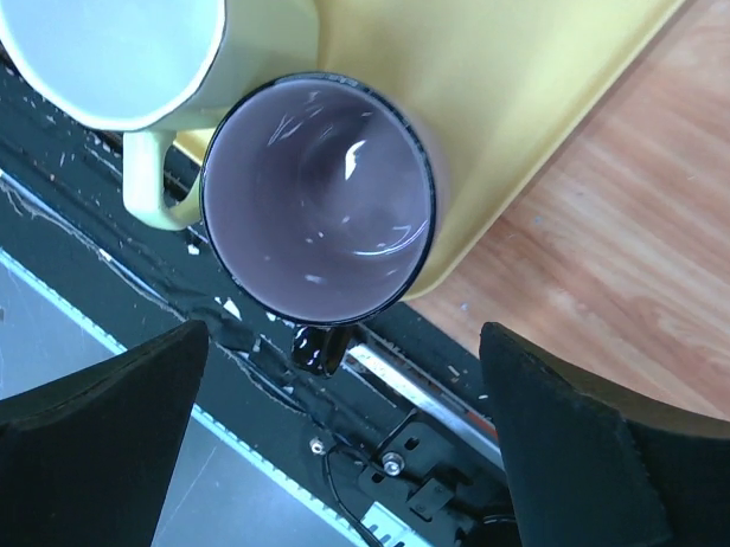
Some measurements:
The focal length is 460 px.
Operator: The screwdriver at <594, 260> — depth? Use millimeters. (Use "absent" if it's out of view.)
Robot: absent
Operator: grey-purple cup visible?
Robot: yes
